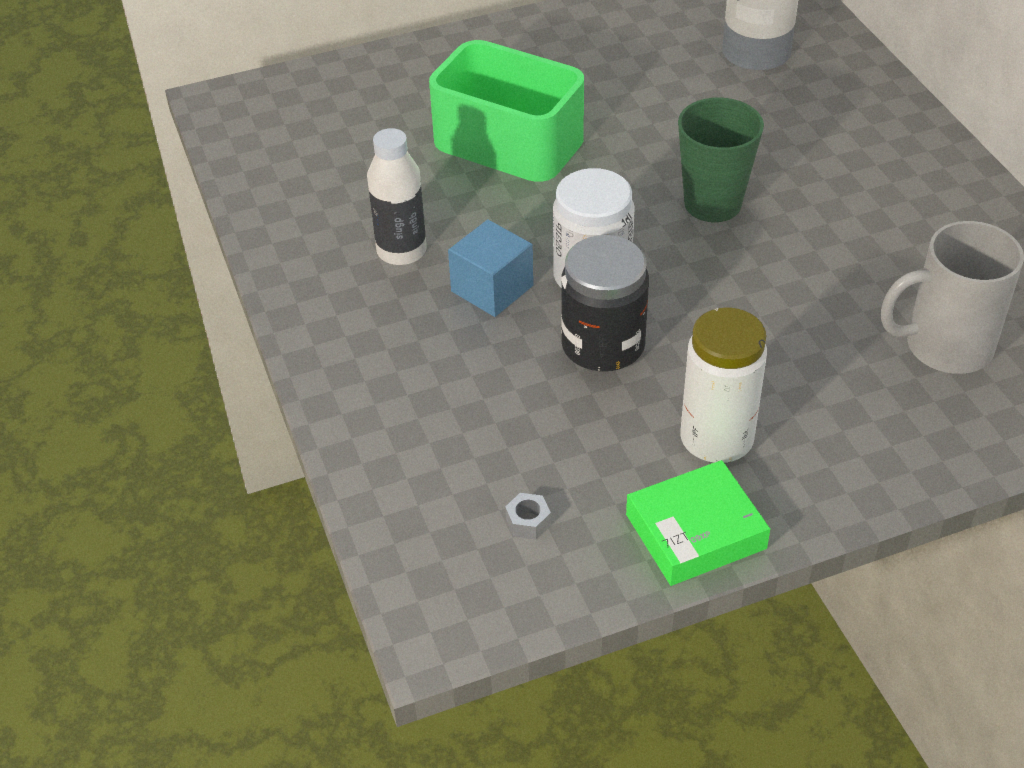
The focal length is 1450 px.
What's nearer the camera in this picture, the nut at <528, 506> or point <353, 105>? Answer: nut at <528, 506>
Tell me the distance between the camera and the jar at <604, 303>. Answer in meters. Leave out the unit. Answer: 1.23
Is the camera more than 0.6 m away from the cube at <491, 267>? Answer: Yep
